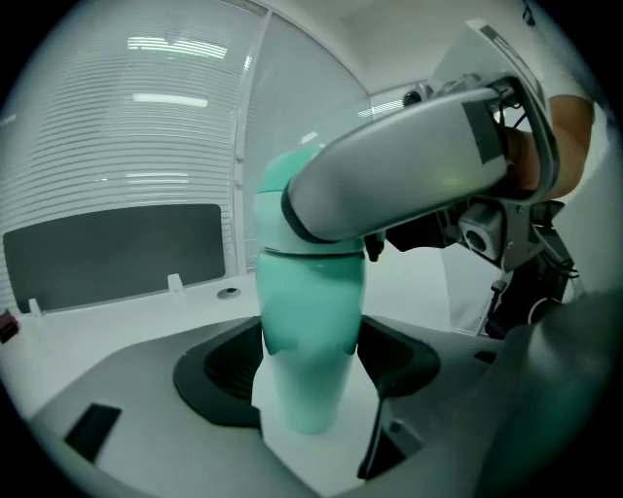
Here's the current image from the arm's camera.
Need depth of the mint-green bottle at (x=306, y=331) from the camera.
0.061 m
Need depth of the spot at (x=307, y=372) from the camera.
0.067 m
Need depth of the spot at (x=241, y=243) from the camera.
0.506 m
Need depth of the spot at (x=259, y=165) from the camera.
0.519 m
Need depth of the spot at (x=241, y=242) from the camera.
0.505 m
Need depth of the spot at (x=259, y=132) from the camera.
0.488 m
